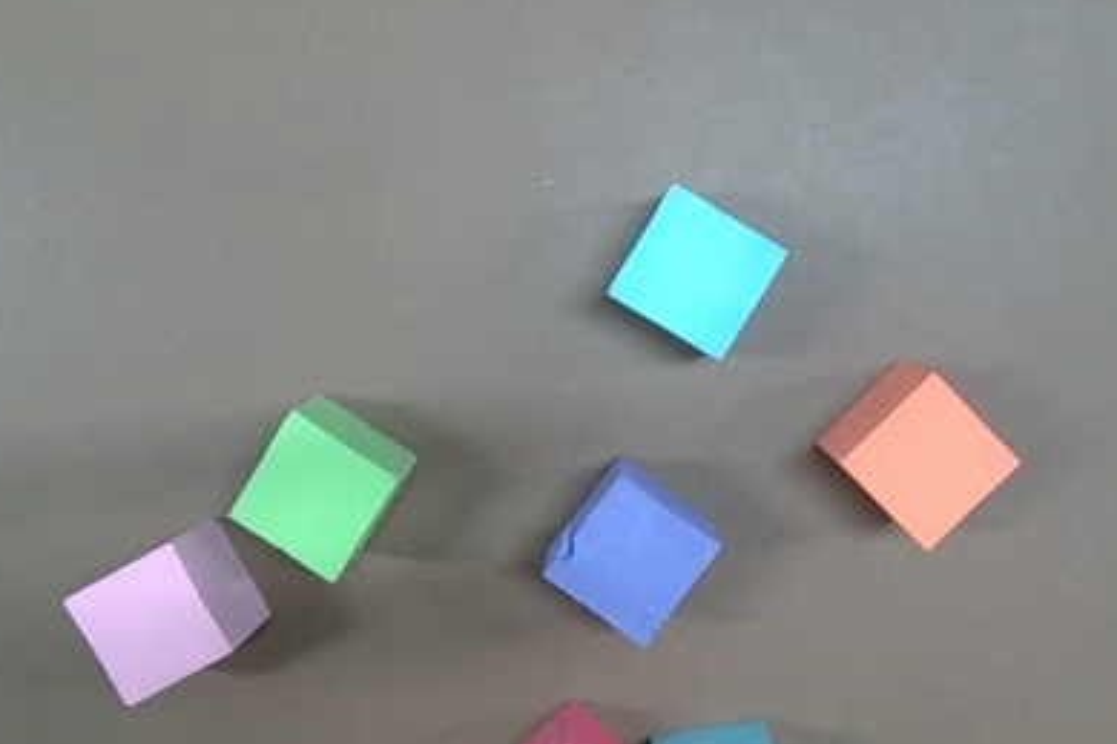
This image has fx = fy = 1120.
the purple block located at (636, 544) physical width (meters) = 0.063
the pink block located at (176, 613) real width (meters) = 0.077
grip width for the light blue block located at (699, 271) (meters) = 0.059
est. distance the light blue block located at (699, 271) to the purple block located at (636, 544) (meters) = 0.129
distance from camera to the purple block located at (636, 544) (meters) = 0.517
